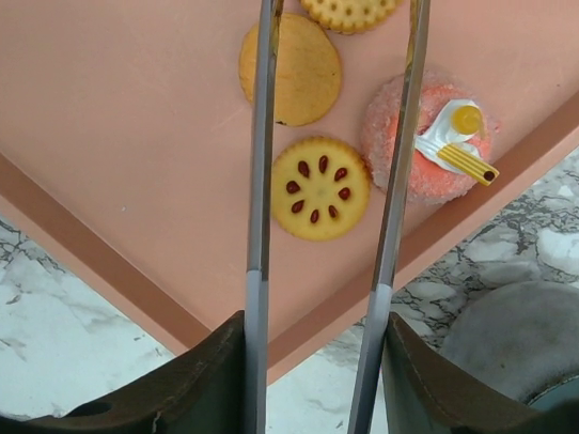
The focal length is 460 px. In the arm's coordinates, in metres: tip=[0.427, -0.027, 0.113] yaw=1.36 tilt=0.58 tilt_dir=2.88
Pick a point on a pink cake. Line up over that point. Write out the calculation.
Pink cake: pixel (437, 186)
Spot straight below the gripper: (317, 255)
Gap right in the picture ~ 0.047 m
Gap up in the picture ~ 0.037 m
Picture right, in the arm's axes = (cos(yaw), sin(yaw)) = (cos(1.36), sin(1.36)) = (0.209, 0.978)
Picture up, in the arm's axes = (-sin(yaw), cos(yaw)) = (-0.978, 0.209)
Move = gap right * picture right + gap up * picture up = 0.047 * (0.209, 0.978) + 0.037 * (-0.978, 0.209) = (-0.026, 0.054) m
Goal = tip + move = (0.427, -0.027) + (-0.026, 0.054) = (0.401, 0.027) m
Distance to move = sqrt((-0.026)**2 + 0.054**2) = 0.060 m
Lined up before the move (within 0.02 m)? 0.060 >= 0.02, so no
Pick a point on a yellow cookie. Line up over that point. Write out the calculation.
Yellow cookie: pixel (321, 176)
Spot straight below the gripper: (317, 255)
Gap right in the picture ~ 0.002 m
Gap up in the picture ~ 0.038 m
Picture right, in the arm's axes = (cos(yaw), sin(yaw)) = (cos(1.36), sin(1.36)) = (0.209, 0.978)
Picture up, in the arm's axes = (-sin(yaw), cos(yaw)) = (-0.978, 0.209)
Move = gap right * picture right + gap up * picture up = 0.002 * (0.209, 0.978) + 0.038 * (-0.978, 0.209) = (-0.037, 0.010) m
Goal = tip + move = (0.427, -0.027) + (-0.037, 0.010) = (0.390, -0.017) m
Distance to move = sqrt((-0.037)**2 + 0.010**2) = 0.038 m
Lined up before the move (within 0.02 m)? 0.038 >= 0.02, so no
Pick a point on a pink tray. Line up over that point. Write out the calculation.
Pink tray: pixel (69, 101)
Spot straight below the gripper: (317, 255)
Gap right in the picture ~ -0.106 m
Gap up in the picture ~ 0.069 m
Picture right, in the arm's axes = (cos(yaw), sin(yaw)) = (cos(1.36), sin(1.36)) = (0.209, 0.978)
Picture up, in the arm's axes = (-sin(yaw), cos(yaw)) = (-0.978, 0.209)
Move = gap right * picture right + gap up * picture up = -0.106 * (0.209, 0.978) + 0.069 * (-0.978, 0.209) = (-0.090, -0.089) m
Goal = tip + move = (0.427, -0.027) + (-0.090, -0.089) = (0.337, -0.116) m
Distance to move = sqrt((-0.090)**2 + (-0.089)**2) = 0.127 m
Lined up before the move (within 0.02 m)? 0.127 >= 0.02, so no
